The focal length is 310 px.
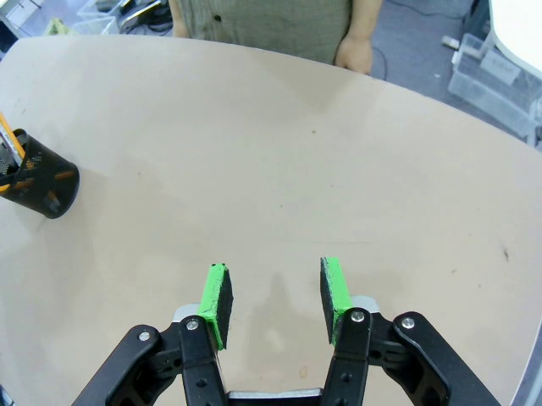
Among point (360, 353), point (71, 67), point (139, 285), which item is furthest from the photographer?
point (71, 67)

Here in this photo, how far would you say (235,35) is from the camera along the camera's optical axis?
0.47 metres

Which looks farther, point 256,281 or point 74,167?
point 74,167

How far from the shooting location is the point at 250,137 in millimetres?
316

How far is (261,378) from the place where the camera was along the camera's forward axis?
0.806ft

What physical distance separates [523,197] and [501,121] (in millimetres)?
1350

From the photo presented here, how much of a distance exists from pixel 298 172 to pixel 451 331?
8.39 inches

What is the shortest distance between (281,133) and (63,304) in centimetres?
31.9

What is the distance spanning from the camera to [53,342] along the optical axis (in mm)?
279

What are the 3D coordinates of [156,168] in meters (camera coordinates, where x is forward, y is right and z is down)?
(0.322, -0.128, -0.045)

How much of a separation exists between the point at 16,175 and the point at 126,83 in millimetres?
206

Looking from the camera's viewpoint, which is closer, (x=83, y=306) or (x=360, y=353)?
(x=360, y=353)

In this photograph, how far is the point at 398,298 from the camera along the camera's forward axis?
249 mm

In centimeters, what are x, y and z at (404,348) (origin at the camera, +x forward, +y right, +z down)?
(9.3, 4.6, 4.9)

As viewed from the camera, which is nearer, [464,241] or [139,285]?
[464,241]

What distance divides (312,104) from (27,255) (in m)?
0.41

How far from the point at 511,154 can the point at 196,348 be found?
14.28 inches

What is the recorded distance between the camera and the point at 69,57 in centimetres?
43.3

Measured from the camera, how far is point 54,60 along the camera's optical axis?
443 mm

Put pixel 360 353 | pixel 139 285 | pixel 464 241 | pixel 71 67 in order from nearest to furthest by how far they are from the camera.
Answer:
1. pixel 360 353
2. pixel 464 241
3. pixel 139 285
4. pixel 71 67

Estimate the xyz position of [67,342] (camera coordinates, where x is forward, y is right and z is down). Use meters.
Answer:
(0.277, -0.238, 0.156)

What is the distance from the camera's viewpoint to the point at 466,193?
0.873 feet

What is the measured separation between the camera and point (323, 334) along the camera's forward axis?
0.25 metres
